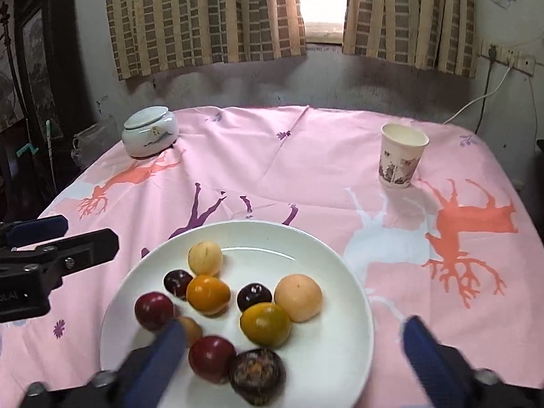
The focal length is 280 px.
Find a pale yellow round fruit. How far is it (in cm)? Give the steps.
Location: (205, 257)
Edge pixels: (188, 258), (223, 258)
Size in the image = 223 - 188 = 35 px
Physical size: about 3.7 cm
Depth = focal length * physical size / size in the image = 280 * 3.7 / 35 = 29.6 cm
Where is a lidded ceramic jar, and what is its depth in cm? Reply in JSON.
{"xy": [149, 131], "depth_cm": 49.6}
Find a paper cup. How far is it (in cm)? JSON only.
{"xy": [401, 161], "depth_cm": 36.3}
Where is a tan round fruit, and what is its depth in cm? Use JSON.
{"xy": [298, 291], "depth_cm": 24.6}
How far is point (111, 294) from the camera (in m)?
0.284
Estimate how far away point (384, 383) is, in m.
0.211
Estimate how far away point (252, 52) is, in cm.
85.6
